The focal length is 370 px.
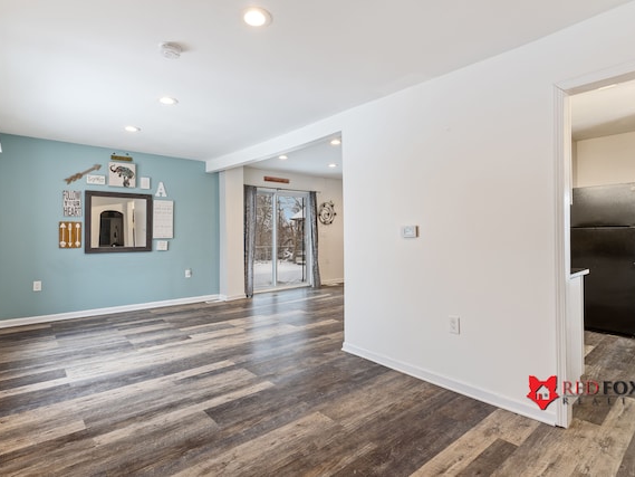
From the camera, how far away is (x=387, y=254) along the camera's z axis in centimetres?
310

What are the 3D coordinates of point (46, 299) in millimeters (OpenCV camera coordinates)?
(-3484, 789, 4574)

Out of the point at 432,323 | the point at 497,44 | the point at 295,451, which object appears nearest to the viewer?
the point at 295,451

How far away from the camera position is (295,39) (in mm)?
2253

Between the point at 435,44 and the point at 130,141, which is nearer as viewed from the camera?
the point at 435,44

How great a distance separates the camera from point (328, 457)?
1860mm

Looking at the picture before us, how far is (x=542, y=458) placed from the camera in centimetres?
187

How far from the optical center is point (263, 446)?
6.40ft

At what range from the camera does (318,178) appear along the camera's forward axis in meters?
7.95

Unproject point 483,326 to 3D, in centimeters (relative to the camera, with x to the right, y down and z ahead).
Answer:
(113, 60, 252)

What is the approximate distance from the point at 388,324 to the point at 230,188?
3.99 m

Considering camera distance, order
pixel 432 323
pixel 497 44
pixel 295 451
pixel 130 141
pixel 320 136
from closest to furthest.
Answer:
pixel 295 451, pixel 497 44, pixel 432 323, pixel 320 136, pixel 130 141

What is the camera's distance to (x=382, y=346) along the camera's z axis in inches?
125

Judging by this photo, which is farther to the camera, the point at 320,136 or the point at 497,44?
the point at 320,136

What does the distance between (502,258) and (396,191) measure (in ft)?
3.18

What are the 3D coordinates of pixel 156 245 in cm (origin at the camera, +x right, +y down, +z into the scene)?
(-246, 10, 550)

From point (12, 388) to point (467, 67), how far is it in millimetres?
4008

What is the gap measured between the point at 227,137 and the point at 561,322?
386 centimetres

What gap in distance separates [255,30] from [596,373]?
3.57 metres

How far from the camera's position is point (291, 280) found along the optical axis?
7.72m

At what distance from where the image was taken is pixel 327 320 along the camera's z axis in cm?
478

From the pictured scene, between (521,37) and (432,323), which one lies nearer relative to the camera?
(521,37)

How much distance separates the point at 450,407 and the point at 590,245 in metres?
3.16
